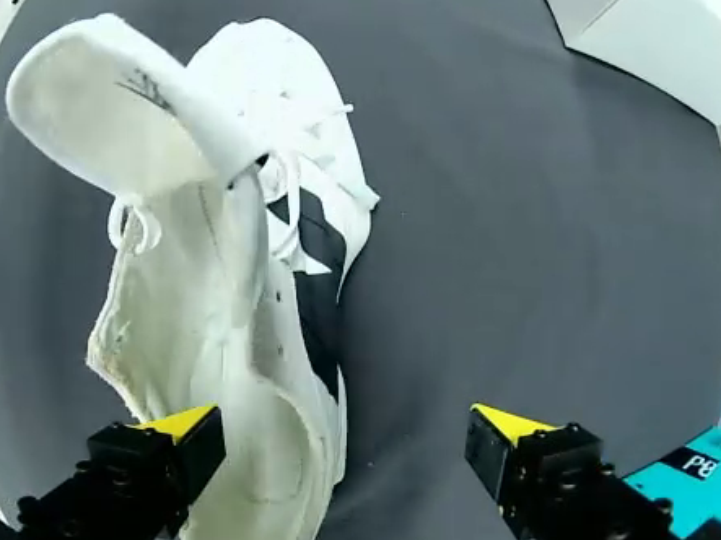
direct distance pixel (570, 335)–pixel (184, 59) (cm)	35
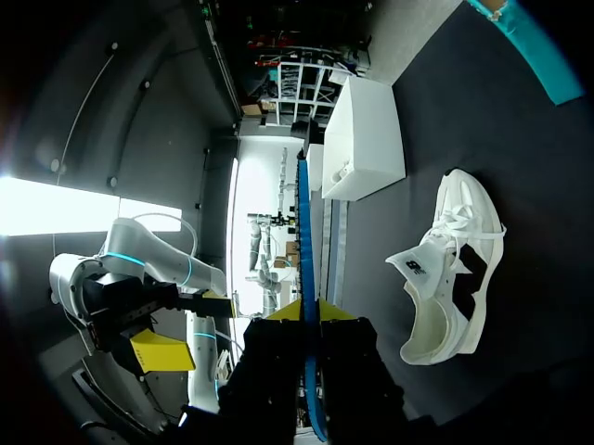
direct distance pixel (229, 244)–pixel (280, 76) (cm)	399
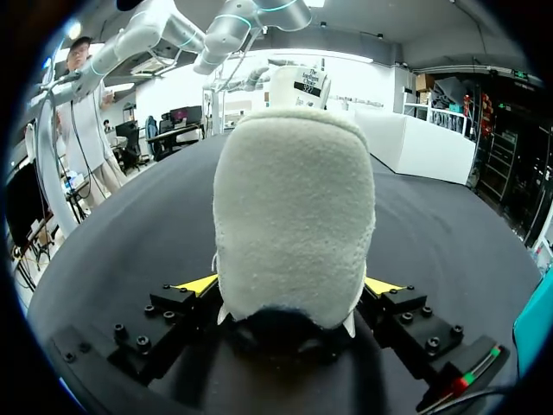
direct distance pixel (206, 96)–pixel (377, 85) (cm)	429
